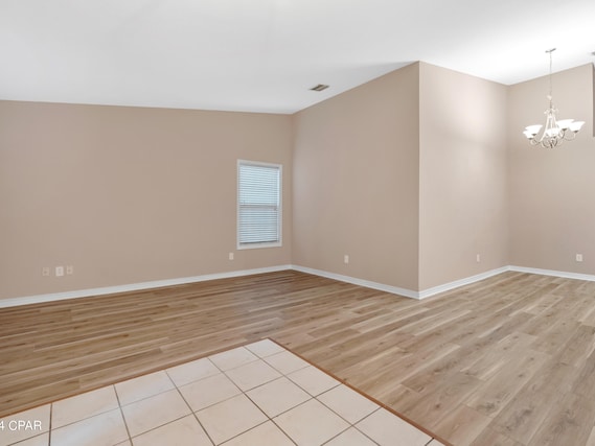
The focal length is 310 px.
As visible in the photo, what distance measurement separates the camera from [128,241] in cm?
463

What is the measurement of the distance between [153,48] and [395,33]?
8.12 feet

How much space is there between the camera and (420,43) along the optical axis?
11.4ft

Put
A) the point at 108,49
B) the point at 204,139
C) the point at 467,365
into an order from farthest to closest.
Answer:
1. the point at 204,139
2. the point at 108,49
3. the point at 467,365

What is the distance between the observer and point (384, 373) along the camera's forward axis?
2217 millimetres

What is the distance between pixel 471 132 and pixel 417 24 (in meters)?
2.40

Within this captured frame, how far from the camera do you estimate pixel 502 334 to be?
288 centimetres

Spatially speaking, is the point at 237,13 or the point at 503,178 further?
the point at 503,178

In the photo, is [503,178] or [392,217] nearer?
[392,217]

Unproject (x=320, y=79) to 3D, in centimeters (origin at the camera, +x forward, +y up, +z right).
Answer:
(437, 202, 33)

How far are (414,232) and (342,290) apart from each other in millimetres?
1318

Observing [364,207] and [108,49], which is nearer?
[108,49]

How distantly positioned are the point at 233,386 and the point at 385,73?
423 cm

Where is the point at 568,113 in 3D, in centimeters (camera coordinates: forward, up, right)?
(493, 176, 435)

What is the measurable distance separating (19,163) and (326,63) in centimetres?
409

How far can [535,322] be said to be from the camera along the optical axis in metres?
3.17

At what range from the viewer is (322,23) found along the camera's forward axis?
2925 mm

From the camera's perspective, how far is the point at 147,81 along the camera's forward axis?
12.6 ft

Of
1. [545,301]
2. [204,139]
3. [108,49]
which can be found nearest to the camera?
[108,49]

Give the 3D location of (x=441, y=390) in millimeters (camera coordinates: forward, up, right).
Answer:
(2008, -1090, 941)

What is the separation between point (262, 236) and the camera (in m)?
5.97

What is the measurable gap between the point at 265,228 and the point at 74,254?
2.98 meters

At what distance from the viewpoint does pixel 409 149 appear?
13.5 feet
